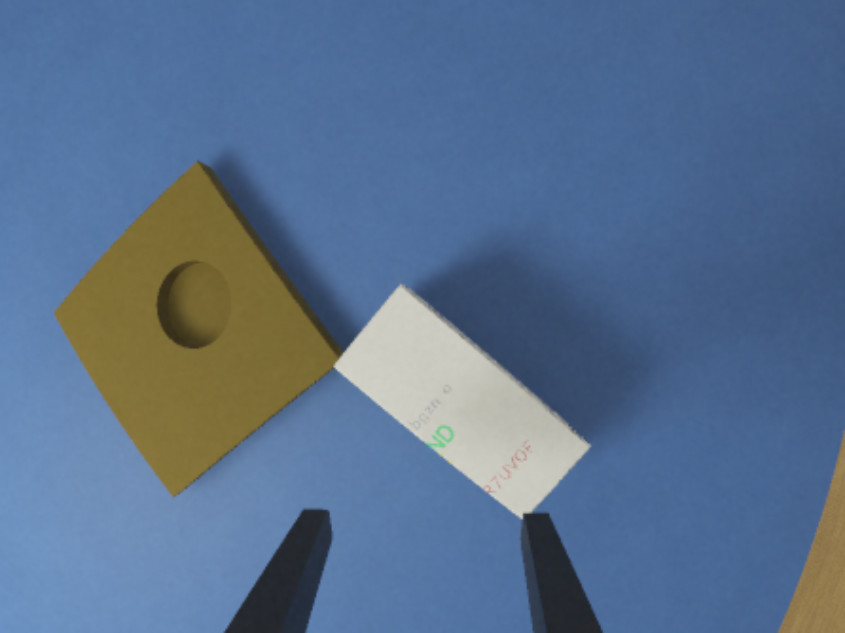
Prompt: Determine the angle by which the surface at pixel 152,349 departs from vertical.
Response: Approx. 90°.

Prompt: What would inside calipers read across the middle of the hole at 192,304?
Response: Approx. 3.9 cm.

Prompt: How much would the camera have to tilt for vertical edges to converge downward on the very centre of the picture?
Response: Approx. 3°.

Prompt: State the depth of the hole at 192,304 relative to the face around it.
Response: Approx. 1.0 cm.

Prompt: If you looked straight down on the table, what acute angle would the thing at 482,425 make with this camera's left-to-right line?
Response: Approx. 40°.

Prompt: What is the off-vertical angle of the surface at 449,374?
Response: Approx. 90°.

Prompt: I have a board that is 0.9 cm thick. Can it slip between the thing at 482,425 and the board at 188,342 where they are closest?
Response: No.

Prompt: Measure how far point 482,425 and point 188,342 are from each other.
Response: Approx. 14.4 cm.

